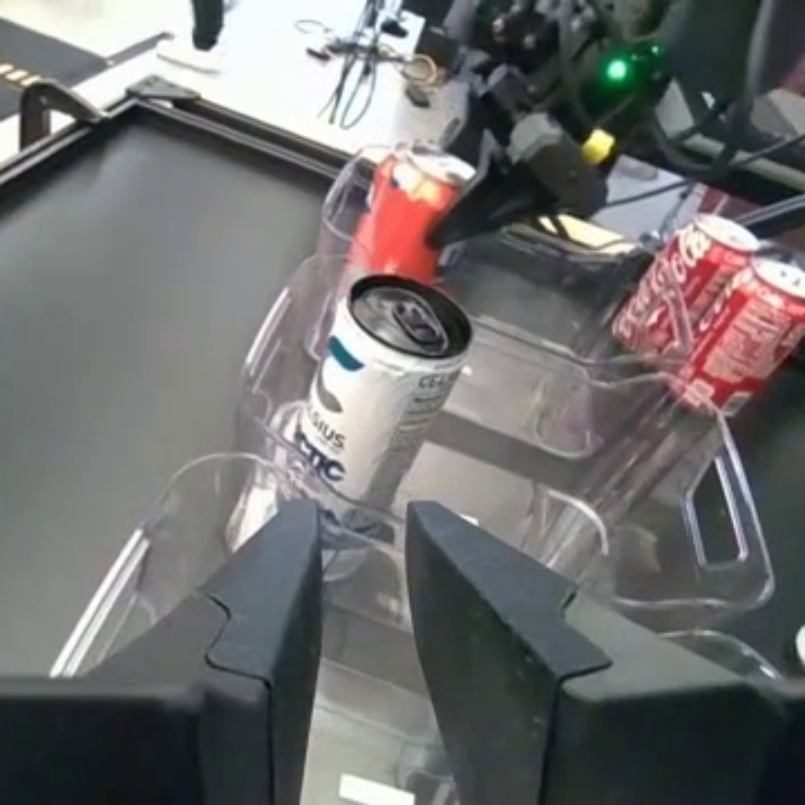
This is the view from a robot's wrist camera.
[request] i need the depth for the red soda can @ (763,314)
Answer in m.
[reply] 0.54 m or so.
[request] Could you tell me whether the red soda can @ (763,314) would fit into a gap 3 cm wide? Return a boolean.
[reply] false
